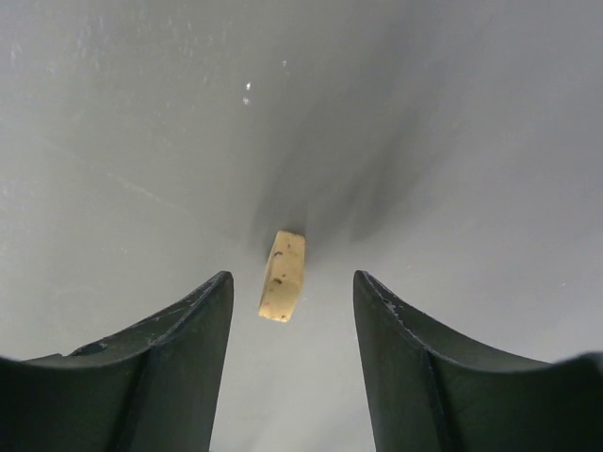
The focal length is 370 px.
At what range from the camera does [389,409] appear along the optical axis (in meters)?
0.09

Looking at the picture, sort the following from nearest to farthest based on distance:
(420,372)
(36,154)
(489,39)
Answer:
(420,372) → (489,39) → (36,154)

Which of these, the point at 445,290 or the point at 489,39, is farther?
the point at 445,290

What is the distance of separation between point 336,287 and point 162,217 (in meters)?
0.09

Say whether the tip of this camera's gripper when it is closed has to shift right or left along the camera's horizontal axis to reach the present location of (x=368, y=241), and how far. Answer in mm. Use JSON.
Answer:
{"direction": "right", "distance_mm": 34}

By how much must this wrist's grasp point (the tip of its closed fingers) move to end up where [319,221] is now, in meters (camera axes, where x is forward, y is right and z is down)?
(0.010, 0.012, -0.023)

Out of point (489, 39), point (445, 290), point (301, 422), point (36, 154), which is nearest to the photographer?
point (489, 39)

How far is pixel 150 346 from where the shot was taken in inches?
2.94

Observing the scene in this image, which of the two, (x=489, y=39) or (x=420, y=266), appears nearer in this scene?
(x=489, y=39)

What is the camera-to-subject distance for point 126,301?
0.19 m

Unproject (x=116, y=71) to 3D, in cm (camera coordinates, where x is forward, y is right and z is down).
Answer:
(12.9, -6.5, -5.6)

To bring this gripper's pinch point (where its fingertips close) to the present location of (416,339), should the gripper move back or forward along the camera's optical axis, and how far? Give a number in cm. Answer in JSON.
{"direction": "back", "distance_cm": 6.8}

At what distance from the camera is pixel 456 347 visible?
0.247 feet

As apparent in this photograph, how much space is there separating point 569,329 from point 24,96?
0.874 ft

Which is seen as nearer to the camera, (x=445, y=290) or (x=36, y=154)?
(x=36, y=154)

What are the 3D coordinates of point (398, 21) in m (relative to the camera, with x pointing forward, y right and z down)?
(0.118, 0.031, -0.067)

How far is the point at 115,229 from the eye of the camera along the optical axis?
165 mm

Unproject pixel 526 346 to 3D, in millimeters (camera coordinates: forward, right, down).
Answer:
(196, 121, 63)

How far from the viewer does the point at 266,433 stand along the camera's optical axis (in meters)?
0.25

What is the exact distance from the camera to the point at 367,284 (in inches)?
4.93

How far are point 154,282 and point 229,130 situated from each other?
0.290 feet

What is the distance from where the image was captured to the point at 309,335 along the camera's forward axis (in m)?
0.20

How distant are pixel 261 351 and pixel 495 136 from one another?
156 mm

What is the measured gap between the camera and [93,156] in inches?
5.77

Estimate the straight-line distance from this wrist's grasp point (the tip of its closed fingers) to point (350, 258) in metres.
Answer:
0.03

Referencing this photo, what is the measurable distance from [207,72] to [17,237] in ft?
0.40

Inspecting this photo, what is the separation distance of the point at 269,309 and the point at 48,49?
121 millimetres
